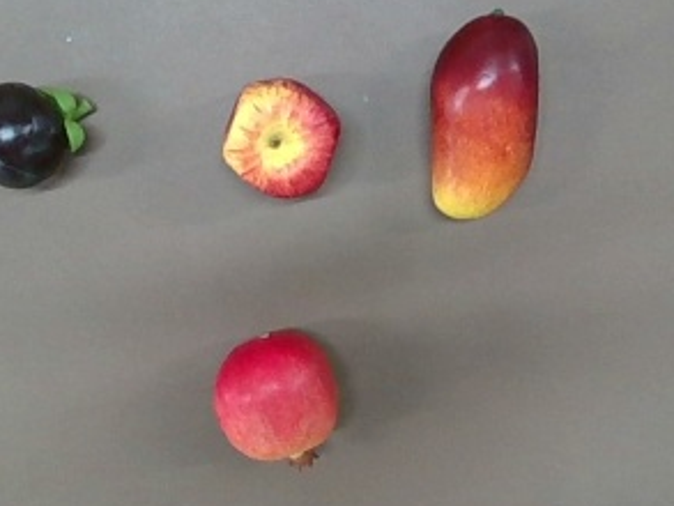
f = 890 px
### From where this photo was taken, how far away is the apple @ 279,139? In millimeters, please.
505 mm.

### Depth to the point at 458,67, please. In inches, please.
19.8 in.

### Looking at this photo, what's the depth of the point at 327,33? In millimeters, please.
543 mm.

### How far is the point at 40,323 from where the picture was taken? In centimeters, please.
58.7 cm.

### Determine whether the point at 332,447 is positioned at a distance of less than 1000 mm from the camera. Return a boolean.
True

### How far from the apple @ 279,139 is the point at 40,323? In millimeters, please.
212 mm.

